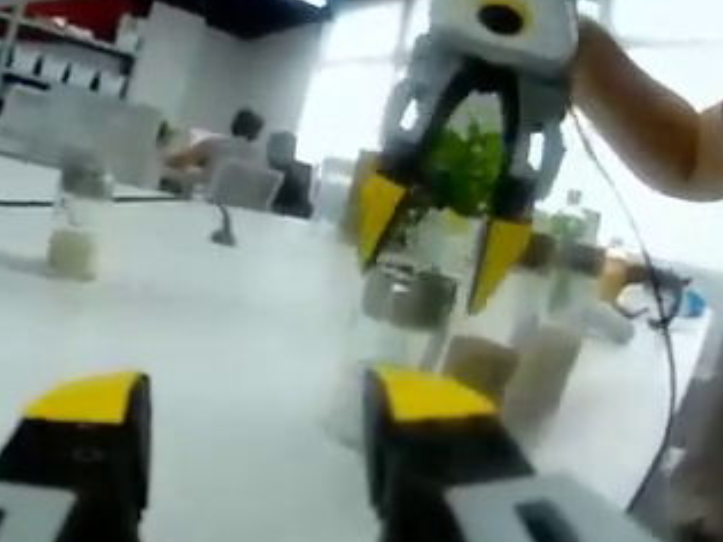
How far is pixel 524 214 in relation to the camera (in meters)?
0.243

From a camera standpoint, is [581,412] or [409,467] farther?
[581,412]

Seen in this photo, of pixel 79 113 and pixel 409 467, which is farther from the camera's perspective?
pixel 79 113

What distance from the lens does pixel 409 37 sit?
3.604 metres

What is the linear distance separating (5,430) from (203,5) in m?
5.830

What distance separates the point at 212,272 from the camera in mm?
526

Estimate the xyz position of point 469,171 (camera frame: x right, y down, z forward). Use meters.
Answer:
(0.276, -0.239, 1.175)

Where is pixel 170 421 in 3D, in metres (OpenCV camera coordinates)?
(-0.086, 0.076, 0.211)

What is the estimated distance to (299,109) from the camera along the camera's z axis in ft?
14.953

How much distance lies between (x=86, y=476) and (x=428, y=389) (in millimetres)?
75

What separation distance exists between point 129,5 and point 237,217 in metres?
4.702

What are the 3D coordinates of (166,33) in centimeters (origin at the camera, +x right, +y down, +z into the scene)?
(-215.4, -264.4, 459.1)

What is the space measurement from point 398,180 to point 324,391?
0.464 ft

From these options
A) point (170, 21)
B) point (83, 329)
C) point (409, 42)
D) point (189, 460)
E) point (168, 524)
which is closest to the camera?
point (168, 524)

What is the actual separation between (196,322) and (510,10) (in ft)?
0.991

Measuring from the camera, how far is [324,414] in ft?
0.891

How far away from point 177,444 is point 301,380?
125 millimetres

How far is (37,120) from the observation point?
4.444 ft

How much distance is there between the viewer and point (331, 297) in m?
0.571

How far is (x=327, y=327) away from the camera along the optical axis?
448 mm

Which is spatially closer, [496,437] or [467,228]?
[496,437]

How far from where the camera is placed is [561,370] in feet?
1.177

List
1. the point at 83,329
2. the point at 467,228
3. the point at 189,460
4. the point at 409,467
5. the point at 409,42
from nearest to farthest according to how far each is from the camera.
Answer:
1. the point at 409,467
2. the point at 189,460
3. the point at 83,329
4. the point at 467,228
5. the point at 409,42
